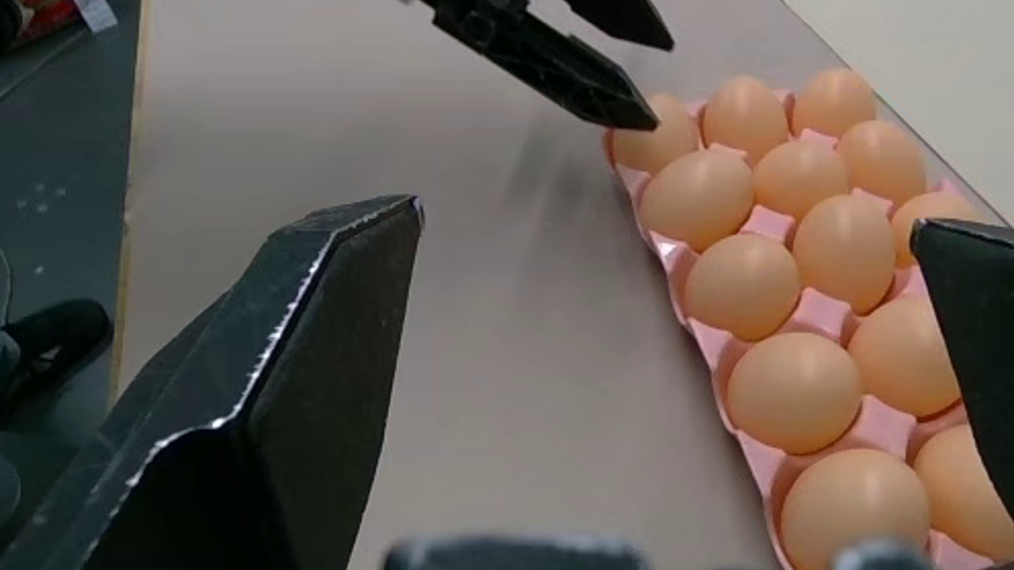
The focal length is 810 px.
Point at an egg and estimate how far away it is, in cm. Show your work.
Position in the image: (859, 493)
Opposite edges: (781, 543), (919, 480)
Span in pixels = sqrt((919 - 781)^2 + (543 - 480)^2) = 152 px
Physical span: about 4.6 cm
Distance = focal length * physical span / span in pixels = 810 * 4.6 / 152 = 24.5 cm
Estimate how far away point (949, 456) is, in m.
0.251
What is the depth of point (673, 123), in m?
0.372
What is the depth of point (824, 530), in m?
0.236
